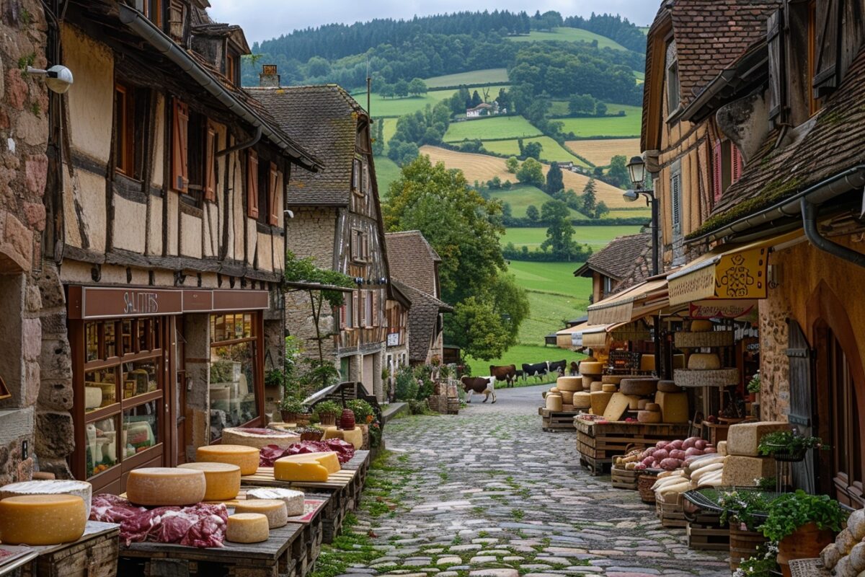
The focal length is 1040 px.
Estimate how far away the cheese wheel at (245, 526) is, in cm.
810.9
